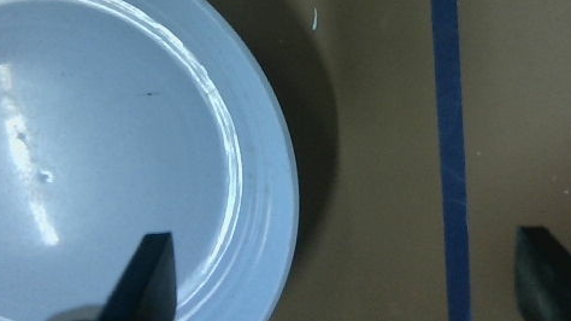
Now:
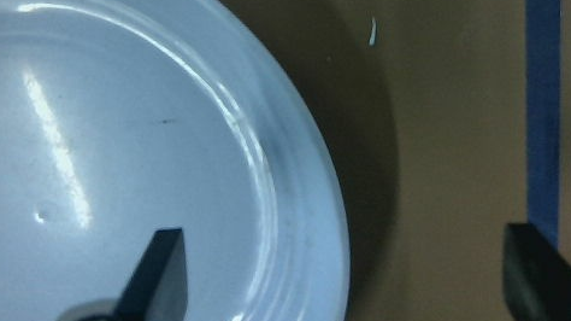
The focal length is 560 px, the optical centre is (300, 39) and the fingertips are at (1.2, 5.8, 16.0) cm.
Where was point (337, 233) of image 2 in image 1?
[290, 184]
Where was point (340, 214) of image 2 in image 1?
[292, 167]
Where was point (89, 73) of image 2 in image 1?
[86, 54]
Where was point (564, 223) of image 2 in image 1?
[470, 172]
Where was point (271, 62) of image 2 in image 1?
[239, 42]
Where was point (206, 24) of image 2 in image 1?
[185, 12]
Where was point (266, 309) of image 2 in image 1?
[234, 250]
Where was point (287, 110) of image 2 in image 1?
[249, 81]
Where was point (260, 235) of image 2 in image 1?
[228, 188]
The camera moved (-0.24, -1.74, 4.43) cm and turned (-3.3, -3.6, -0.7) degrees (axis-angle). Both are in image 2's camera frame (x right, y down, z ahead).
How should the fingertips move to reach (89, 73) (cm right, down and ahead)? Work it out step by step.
Same point in image 1: (86, 54)
Lens distortion: small
Without the rotation = (86, 54) rotated by (3.3, 3.6, 0.7) degrees = (125, 19)
Parallax in y = 19 - 73 = -54 px
Pixels from centre = 19 - 39 = -20 px
Depth = (focal length * move down - pixels from centre * move ahead) / parallax = (560 * (-1.74) - (-20) * 4.43) / (-54) = (-974.4 - (-88.6)) / (-54) = -885.8 / (-54) = 16.4 cm
Right of the camera = (x - centre x) * depth / focal length = (89 - 300) * 16.4 / 560 = -6.2 cm
Down from the camera = (y - centre y) * depth / focal length = (73 - 39) * 16.4 / 560 = 1.0 cm
From the fingertips = (right, down, depth) - fingertips = (-6.2, 1.0, 16.4) - (1.2, 5.8, 16.0) = (-7.4, -4.8, 0.4) cm
Between the fingers? no
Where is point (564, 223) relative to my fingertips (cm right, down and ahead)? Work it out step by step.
Same point in image 1: (470, 172)
Lens distortion: small
Without the rotation = (470, 172) rotated by (3.3, 3.6, 0.7) degrees = (505, 143)
Parallax in y = 143 - 223 = -80 px
Pixels from centre = 143 - 39 = 104 px
Depth = (focal length * move down - pixels from centre * move ahead) / parallax = (560 * (-1.74) - 104 * 4.43) / (-80) = (-974.4 - 460.72) / (-80) = -1435.12 / (-80) = 17.9 cm
Right of the camera = (x - centre x) * depth / focal length = (564 - 300) * 17.9 / 560 = 8.4 cm
Down from the camera = (y - centre y) * depth / focal length = (223 - 39) * 17.9 / 560 = 5.9 cm
From the fingertips = (right, down, depth) - fingertips = (8.4, 5.9, 17.9) - (1.2, 5.8, 16.0) = (7.2, 0.1, 1.9) cm
Between the fingers? no
